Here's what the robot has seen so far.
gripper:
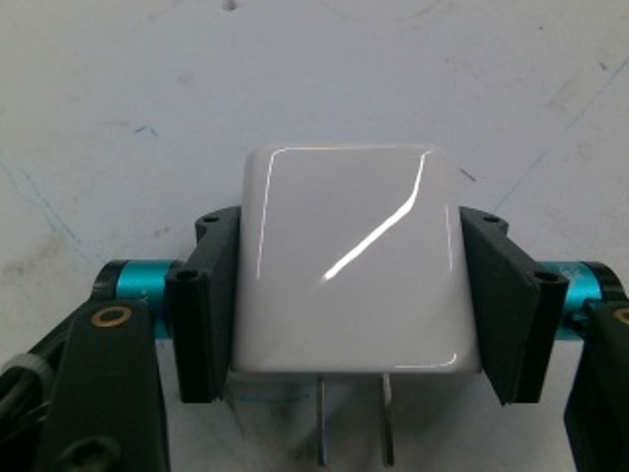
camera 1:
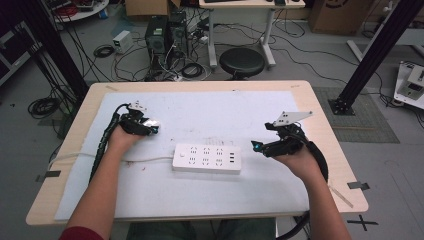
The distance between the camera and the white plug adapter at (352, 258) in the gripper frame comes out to 7.7 cm.
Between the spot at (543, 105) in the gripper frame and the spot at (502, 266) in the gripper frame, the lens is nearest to the spot at (502, 266) in the gripper frame.
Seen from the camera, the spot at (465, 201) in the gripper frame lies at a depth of 11.8 cm.
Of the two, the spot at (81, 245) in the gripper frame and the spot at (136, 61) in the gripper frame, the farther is the spot at (136, 61) in the gripper frame.
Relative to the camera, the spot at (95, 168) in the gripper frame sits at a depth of 12.2 cm.
